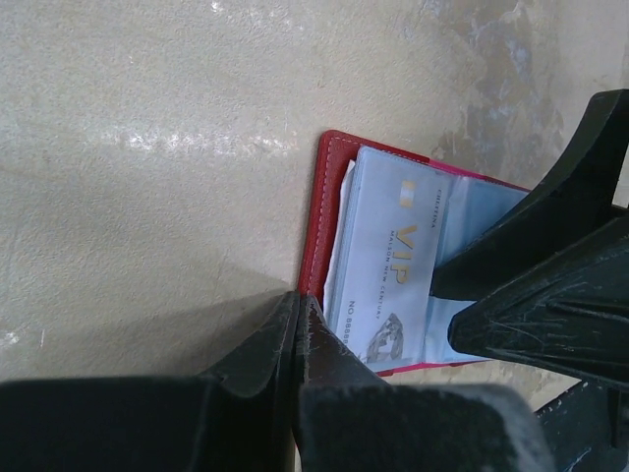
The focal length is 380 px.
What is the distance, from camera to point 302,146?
14.5cm

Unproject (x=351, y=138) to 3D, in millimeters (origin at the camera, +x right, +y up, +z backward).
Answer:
(12, 40, -152)

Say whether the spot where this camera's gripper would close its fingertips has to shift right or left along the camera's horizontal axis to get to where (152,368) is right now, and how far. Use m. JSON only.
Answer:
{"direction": "left", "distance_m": 0.047}

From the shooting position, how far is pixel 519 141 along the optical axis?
0.223m

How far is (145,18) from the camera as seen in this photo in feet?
0.366

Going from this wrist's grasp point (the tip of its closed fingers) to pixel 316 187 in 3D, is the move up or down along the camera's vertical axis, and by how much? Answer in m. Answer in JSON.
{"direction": "up", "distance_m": 0.044}

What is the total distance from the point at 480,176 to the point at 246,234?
0.134 metres

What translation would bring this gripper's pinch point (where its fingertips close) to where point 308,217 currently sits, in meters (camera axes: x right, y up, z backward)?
(0.003, 0.033, -0.003)

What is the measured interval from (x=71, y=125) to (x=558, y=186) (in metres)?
0.185

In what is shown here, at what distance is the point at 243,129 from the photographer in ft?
0.433

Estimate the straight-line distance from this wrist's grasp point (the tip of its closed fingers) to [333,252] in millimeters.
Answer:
24

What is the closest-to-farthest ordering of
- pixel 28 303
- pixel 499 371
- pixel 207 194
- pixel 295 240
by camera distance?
pixel 28 303, pixel 207 194, pixel 295 240, pixel 499 371

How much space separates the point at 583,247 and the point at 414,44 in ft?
0.359

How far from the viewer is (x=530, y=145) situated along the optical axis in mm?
230

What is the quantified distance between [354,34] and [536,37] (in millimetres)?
135

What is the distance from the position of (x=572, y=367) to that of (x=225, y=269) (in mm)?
125

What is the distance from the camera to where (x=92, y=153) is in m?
0.109

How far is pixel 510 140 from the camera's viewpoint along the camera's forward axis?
21.8cm

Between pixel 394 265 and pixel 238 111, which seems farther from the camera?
pixel 394 265

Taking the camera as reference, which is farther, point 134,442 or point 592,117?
point 592,117

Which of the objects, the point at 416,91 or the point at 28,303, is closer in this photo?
the point at 28,303

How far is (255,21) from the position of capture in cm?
12.9

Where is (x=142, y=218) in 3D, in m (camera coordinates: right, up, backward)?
(-0.055, 0.006, -0.118)

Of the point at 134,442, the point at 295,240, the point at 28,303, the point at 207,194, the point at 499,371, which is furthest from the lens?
the point at 499,371

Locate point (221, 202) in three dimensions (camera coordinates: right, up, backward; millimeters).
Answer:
(-34, 13, -131)

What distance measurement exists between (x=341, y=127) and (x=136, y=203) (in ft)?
0.269

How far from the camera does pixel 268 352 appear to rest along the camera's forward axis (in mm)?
89
